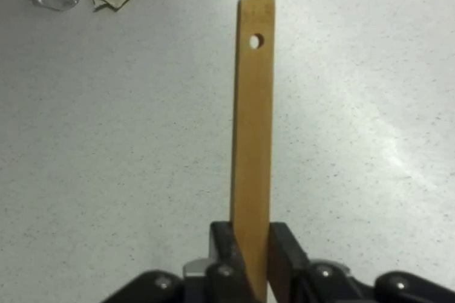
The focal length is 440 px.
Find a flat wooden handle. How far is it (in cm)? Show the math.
Pixel: (253, 126)
Endpoints: (232, 148), (271, 149)
Span in pixels = sqrt((271 - 232)**2 + (149 - 148)**2) = 39 px
Physical span ~ 1.4 cm
Distance from the camera = focal length * physical span / span in pixels = 440 * 1.4 / 39 = 15.8 cm
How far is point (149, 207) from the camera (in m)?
0.38
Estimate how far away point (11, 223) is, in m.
0.42
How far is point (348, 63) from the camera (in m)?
0.39
